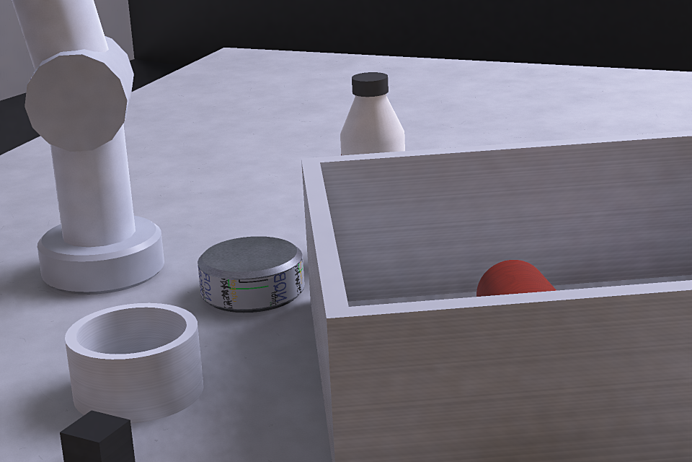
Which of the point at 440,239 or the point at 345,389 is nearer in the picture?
the point at 345,389

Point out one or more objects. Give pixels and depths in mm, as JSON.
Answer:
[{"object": "can", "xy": [251, 274], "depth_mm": 1050}]

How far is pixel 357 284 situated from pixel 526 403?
0.299 m

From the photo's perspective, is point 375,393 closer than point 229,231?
Yes

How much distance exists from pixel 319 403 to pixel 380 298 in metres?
0.172

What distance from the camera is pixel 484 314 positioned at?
76.3 cm

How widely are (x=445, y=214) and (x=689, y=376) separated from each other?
304 mm

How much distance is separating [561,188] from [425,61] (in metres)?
0.786

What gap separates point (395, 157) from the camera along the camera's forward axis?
1028mm

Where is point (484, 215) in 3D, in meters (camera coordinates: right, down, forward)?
(0.108, -0.012, 1.050)

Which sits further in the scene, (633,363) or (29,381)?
(29,381)

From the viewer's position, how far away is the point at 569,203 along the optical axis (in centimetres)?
105.2

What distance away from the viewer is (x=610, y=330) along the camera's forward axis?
773 mm

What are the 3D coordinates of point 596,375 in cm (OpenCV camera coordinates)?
(14.6, 8.4, 78.3)

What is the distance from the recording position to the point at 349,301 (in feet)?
3.500

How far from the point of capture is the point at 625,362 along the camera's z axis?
781 mm

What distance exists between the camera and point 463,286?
107.0 centimetres

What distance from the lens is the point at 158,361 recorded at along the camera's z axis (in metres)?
0.893
